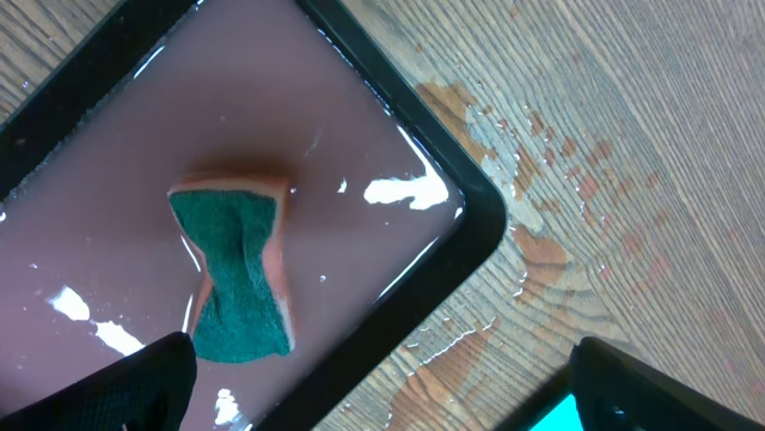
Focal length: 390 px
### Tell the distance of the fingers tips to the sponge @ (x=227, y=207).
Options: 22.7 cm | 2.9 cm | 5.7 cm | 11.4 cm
11.4 cm

